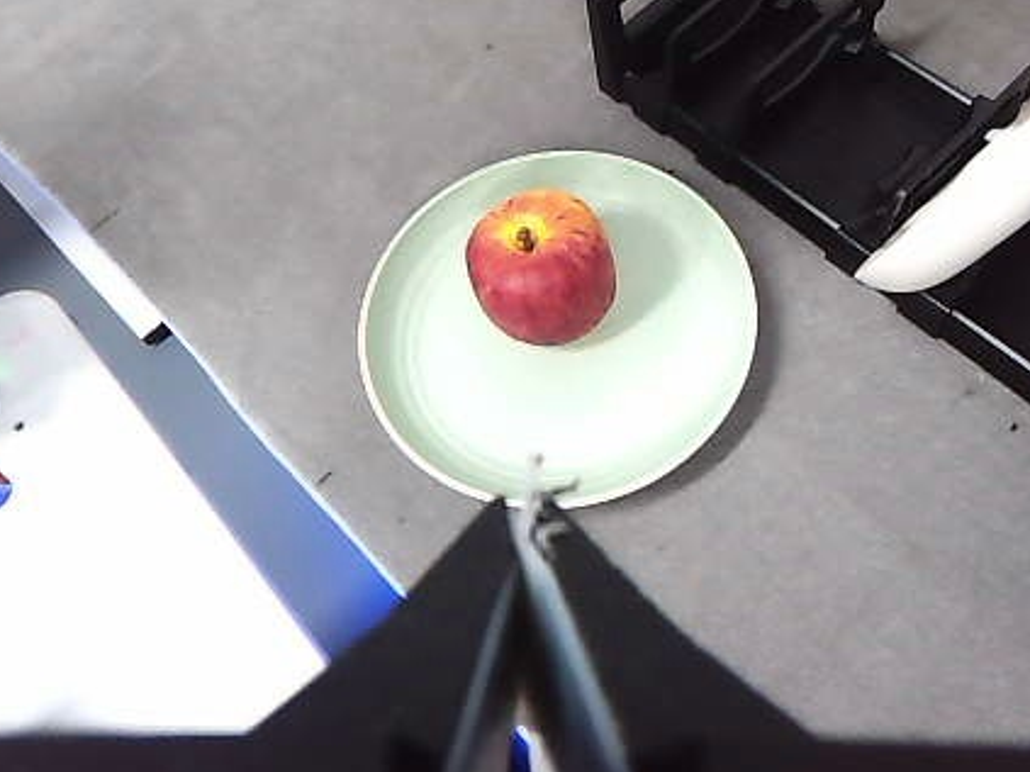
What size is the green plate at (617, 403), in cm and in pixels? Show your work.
Physical size ≈ 20.0 cm
Edge pixels: (361, 328), (756, 328)
Apparent size = 756 - 361 = 395 px
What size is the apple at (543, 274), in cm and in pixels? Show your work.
Physical size ≈ 7.4 cm
Edge pixels: (518, 196), (566, 342)
Apparent size = √((566 - 518)² + (342 - 196)²) = 154 px
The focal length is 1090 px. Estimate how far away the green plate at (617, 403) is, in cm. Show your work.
Depth = focal length × physical size / apparent size = 1090 × 20.0 / 395 = 55.2 cm
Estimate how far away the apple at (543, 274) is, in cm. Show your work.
Depth = focal length × physical size / apparent size = 1090 × 7.4 / 154 = 52.4 cm
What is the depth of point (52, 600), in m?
0.542
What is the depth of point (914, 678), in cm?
46.7
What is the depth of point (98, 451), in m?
0.576
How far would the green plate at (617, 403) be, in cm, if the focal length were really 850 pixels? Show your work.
Depth = focal length × physical size / apparent size = 850 × 20.0 / 395 = 43.0 cm
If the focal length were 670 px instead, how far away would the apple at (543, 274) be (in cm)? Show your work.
Depth = focal length × physical size / apparent size = 670 × 7.4 / 154 = 32.2 cm
